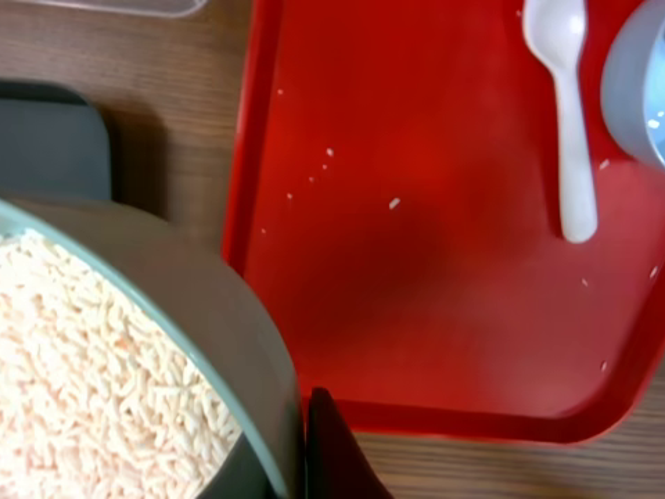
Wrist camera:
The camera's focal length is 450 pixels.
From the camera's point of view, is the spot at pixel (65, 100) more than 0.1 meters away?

yes

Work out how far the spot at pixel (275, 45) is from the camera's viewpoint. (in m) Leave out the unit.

0.232

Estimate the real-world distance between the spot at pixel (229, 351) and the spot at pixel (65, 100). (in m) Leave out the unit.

0.217

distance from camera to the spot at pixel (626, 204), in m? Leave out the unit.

0.291

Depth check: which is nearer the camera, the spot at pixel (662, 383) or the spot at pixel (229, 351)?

spot at pixel (229, 351)

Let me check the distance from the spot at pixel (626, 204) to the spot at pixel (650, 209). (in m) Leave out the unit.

0.017

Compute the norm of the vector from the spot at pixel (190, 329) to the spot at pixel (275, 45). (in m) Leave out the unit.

0.201

